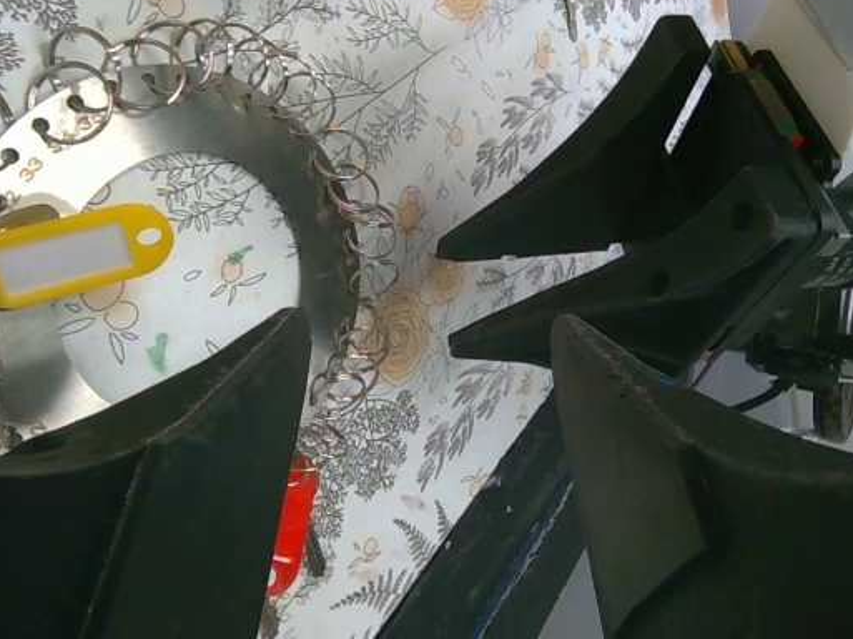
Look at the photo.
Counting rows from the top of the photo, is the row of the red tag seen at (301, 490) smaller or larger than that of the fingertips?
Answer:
larger
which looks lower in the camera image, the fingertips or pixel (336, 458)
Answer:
pixel (336, 458)
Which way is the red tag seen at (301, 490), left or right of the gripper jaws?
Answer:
left
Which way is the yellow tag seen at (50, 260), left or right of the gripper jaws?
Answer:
left
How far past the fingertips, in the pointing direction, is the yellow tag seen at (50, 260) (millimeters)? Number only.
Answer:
17
